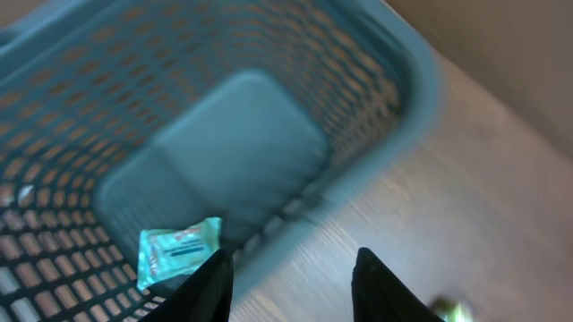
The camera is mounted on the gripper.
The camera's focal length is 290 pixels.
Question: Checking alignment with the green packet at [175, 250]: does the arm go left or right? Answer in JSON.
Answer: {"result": "left"}

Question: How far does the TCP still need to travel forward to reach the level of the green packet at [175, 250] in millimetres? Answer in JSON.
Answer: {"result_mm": 243}

